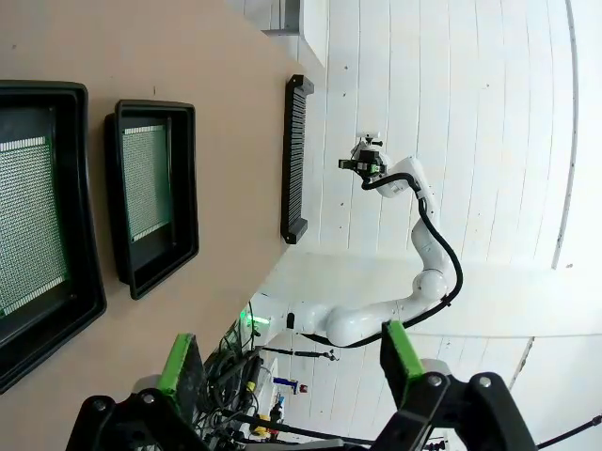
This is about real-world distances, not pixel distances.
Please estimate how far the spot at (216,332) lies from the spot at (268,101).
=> 0.50 m
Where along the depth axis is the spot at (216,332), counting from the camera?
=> 0.57 m
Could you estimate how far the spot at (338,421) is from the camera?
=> 2.57 m
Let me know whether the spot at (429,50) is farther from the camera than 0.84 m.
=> yes
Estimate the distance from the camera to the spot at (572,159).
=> 1.69 m
